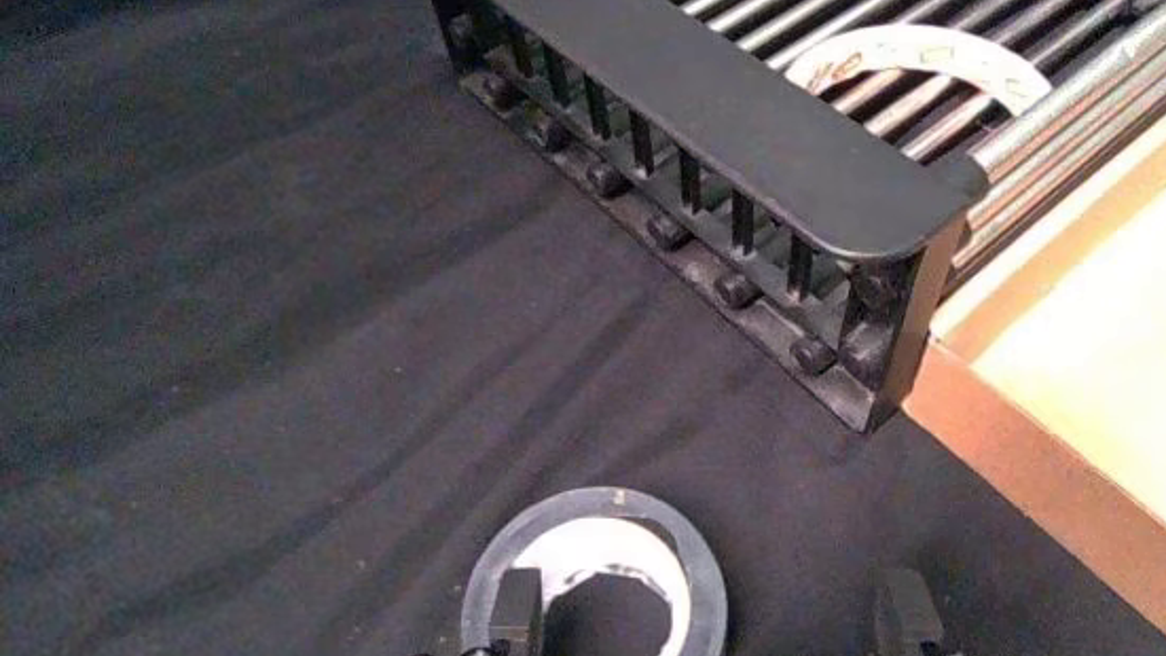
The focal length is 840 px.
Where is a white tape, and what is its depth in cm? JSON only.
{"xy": [970, 58], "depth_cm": 28.7}
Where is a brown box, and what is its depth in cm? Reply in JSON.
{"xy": [1139, 373], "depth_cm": 23.4}
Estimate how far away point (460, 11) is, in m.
0.305
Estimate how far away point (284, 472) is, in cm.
23.4
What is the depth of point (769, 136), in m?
0.176
